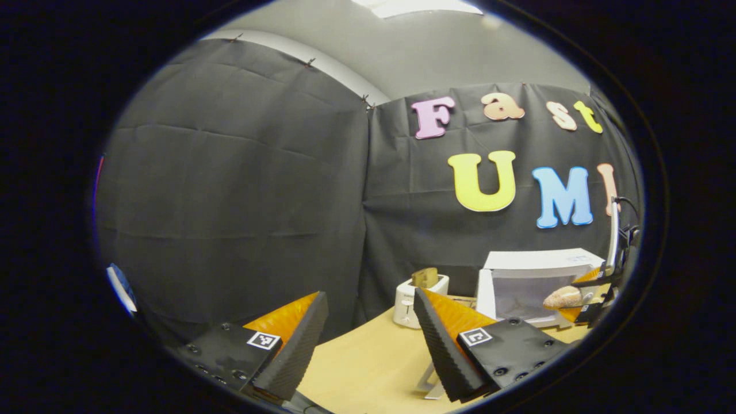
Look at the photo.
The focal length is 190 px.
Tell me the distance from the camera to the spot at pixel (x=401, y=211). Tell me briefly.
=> Roughly 964 mm from the viewpoint.
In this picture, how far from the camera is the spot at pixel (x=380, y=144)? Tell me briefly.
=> Roughly 1153 mm from the viewpoint.
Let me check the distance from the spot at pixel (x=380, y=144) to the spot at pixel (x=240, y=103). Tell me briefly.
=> ~902 mm
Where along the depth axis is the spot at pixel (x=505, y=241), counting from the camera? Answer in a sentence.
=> It's about 660 mm away.
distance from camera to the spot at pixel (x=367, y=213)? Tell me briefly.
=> Looks like 1076 mm.
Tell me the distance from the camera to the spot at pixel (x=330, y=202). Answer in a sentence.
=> I'd estimate 906 mm.
